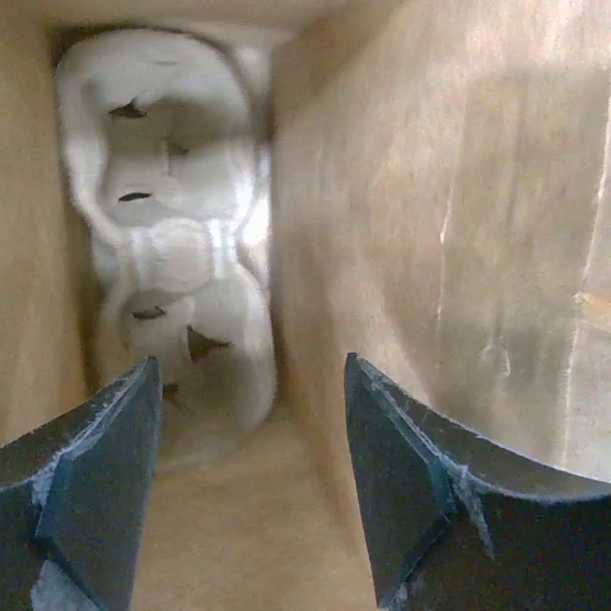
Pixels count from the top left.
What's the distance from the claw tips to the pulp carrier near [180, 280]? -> 15cm away.
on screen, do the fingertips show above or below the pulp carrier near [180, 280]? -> The fingertips appear below the pulp carrier near [180, 280] in the image.
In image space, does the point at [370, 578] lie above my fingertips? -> No.
